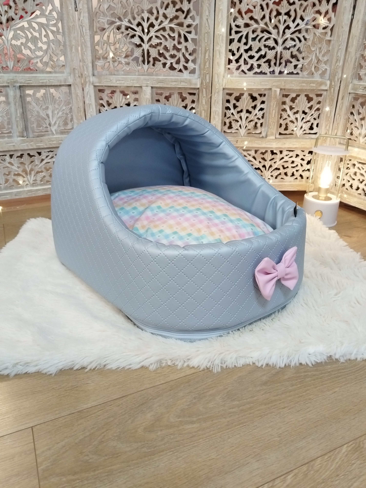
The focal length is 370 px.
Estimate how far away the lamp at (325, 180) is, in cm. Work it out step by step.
Opposite edges: (340, 136), (325, 226)
Actual size ≈ 31.0 cm
Size in the image = √((340 - 325)² + (226 - 136)²) = 91 px
Depth = focal length × actual size / size in the image = 370 × 31.0 / 91 = 126.0 cm
